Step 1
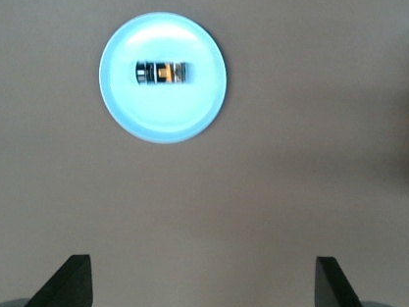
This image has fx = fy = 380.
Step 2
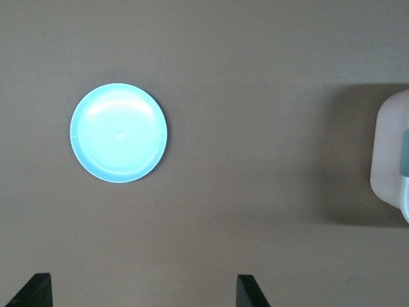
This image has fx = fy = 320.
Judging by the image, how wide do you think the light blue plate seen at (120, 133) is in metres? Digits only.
0.187
